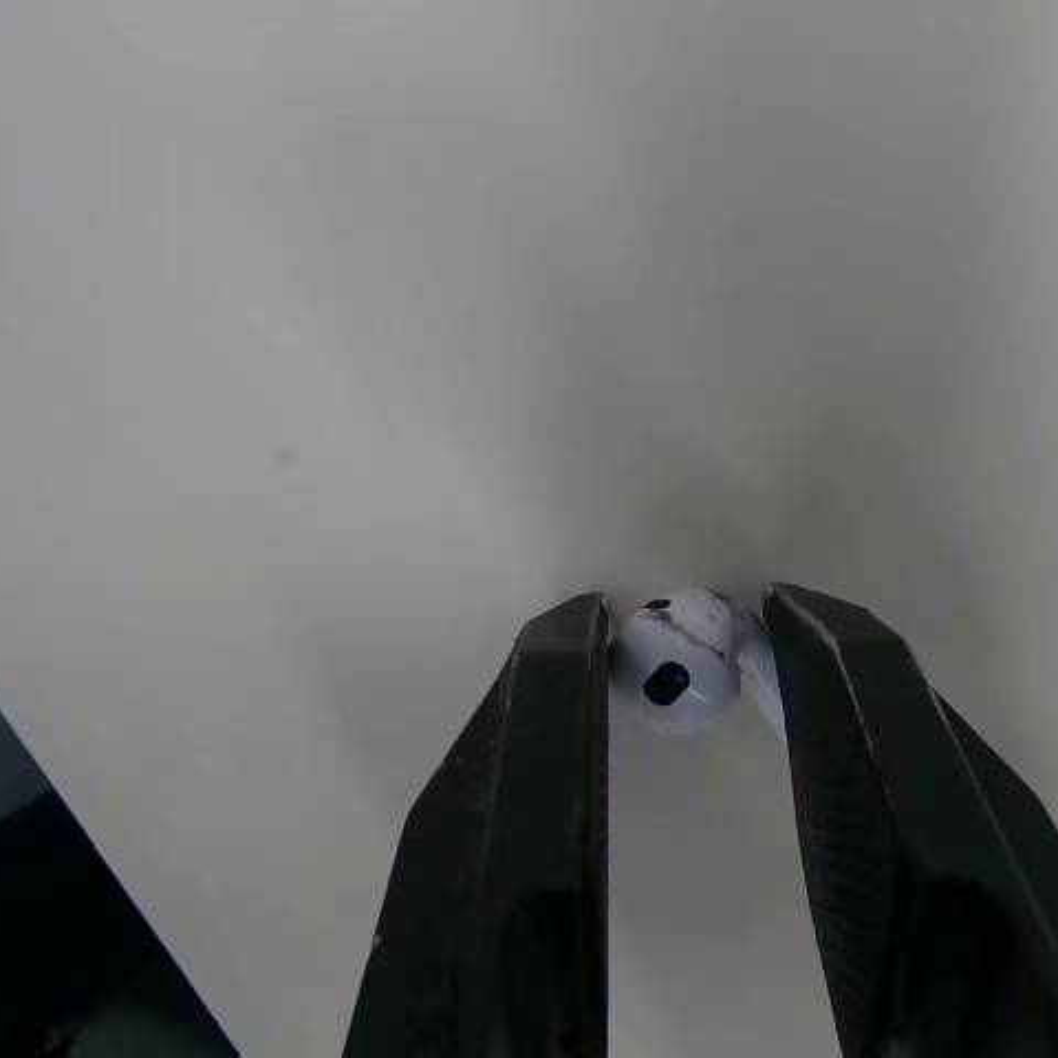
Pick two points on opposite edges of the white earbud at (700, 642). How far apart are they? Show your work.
True span ≈ 1.6 cm
Opposite edges: (697, 733), (702, 590)
Span in pixels = √((702 - 697)² + (733 - 590)²) = 143 px
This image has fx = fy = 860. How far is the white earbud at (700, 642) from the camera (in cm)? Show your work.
Distance from the camera = focal length × true span / span in pixels = 860 × 1.6 / 143 = 9.6 cm
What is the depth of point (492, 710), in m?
0.075
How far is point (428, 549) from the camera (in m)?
0.098
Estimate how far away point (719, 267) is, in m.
0.089
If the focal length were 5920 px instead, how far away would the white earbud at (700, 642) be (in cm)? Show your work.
Distance from the camera = focal length × true span / span in pixels = 5920 × 1.6 / 143 = 66.2 cm
